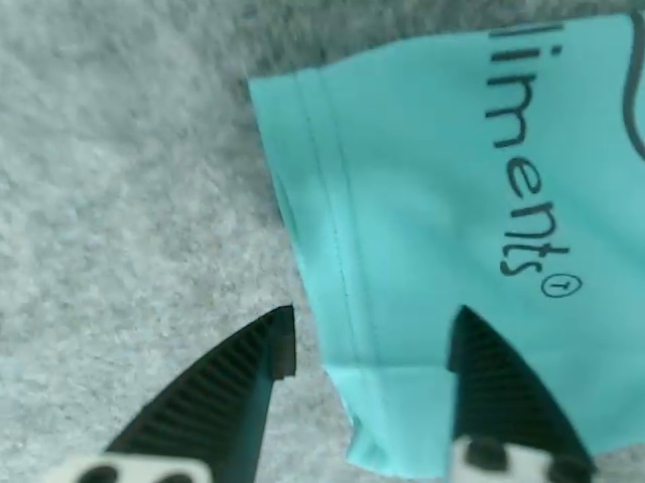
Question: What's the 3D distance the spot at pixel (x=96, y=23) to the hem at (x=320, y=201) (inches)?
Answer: Approximately 2.8 in.

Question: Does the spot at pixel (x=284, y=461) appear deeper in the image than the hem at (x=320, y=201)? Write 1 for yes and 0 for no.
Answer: 1

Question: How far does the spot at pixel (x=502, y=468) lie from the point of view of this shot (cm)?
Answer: The depth is 7.4 cm.

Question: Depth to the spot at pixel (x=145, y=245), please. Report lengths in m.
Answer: I'd say 0.140 m.

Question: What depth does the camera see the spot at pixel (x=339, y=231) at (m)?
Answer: Estimated at 0.131 m.

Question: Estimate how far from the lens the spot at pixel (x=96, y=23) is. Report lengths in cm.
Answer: The camera is 11.3 cm from the spot at pixel (x=96, y=23).

